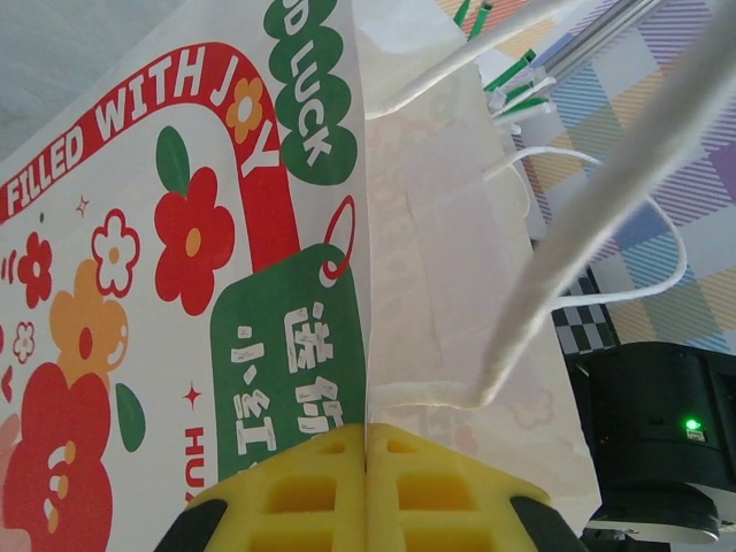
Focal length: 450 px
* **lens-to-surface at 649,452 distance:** 19.1 cm.
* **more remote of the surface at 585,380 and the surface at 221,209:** The surface at 585,380.
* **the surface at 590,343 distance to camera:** 68.4 cm.
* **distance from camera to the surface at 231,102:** 14.0 cm.
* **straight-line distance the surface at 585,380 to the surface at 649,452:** 4.7 cm.
